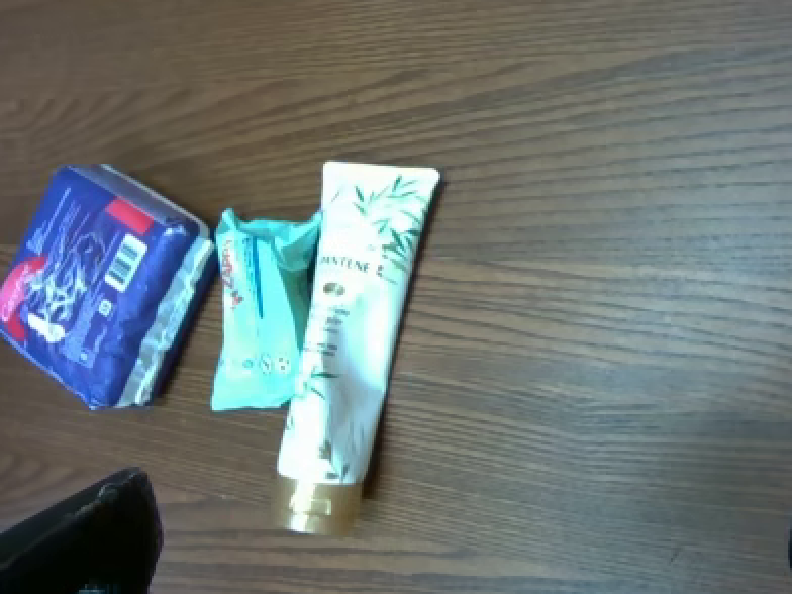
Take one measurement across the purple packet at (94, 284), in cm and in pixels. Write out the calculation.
True size ≈ 12.7 cm
Endpoints: (20, 247), (185, 329)
Size in pixels = √((185 - 20)² + (329 - 247)²) = 184 px
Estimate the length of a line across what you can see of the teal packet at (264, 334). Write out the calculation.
True size ≈ 11.6 cm
Endpoints: (262, 406), (268, 221)
Size in pixels = √((268 - 262)² + (406 - 221)²) = 185 px
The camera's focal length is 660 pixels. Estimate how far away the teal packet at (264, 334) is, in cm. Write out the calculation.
Distance from the camera = focal length · true size / size in pixels = 660 · 11.6 / 185 = 41.4 cm
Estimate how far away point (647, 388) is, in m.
0.345
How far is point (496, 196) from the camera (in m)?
0.388
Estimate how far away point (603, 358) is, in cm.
35.5
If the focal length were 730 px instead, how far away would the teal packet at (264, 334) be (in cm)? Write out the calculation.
Distance from the camera = focal length · true size / size in pixels = 730 · 11.6 / 185 = 45.8 cm
